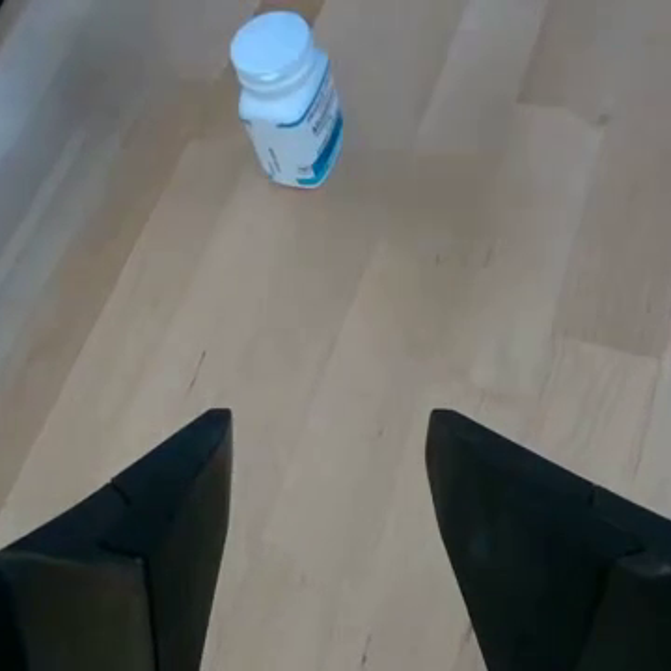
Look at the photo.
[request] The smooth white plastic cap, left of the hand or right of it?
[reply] left
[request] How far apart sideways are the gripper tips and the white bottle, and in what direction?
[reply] 0.2 cm to the left
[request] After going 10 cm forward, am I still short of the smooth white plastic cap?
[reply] yes
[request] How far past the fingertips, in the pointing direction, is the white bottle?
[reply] about 24.0 cm
